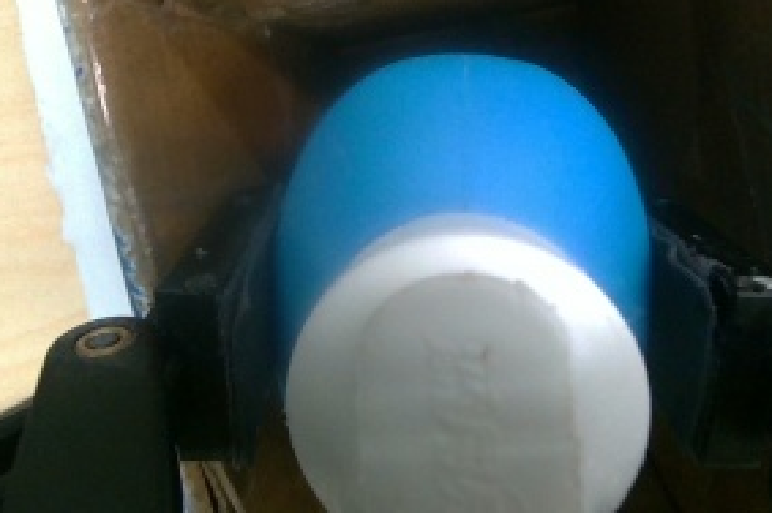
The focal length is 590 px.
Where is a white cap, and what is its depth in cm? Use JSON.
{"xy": [470, 383], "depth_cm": 6.2}
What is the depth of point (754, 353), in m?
0.074
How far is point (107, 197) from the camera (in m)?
0.083
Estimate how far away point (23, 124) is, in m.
0.277
